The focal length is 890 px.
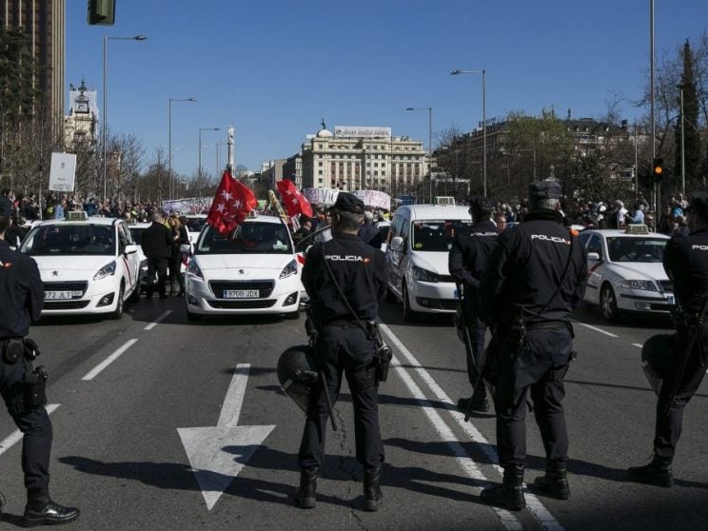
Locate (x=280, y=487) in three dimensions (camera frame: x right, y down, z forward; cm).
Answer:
(-46, 137, 551)

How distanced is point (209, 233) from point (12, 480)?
1016cm

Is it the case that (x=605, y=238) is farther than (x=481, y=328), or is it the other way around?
(x=605, y=238)

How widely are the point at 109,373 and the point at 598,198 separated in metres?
38.7

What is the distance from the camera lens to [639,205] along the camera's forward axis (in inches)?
1179

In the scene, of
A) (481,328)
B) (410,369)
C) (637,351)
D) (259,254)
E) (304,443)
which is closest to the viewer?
(304,443)

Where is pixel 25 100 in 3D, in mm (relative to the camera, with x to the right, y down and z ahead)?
(-22034, -11070, 59083)

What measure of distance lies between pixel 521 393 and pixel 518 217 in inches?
1212

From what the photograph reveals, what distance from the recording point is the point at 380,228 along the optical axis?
21682 millimetres

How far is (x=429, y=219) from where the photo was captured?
15.3 metres

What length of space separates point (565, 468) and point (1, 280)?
3.47 metres

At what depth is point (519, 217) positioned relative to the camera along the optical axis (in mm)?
32857

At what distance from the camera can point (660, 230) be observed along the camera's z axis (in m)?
26.7

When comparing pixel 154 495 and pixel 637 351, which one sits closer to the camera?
pixel 154 495

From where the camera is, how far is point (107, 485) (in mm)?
5498

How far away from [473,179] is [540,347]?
190 feet

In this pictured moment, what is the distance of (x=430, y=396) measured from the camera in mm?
8371

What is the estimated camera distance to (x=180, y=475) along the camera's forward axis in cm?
575

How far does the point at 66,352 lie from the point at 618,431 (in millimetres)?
7045

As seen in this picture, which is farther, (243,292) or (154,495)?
(243,292)

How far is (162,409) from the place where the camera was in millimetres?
7729

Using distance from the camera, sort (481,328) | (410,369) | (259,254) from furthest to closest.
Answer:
1. (259,254)
2. (410,369)
3. (481,328)

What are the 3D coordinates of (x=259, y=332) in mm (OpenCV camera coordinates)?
(-1399, 991, 13150)
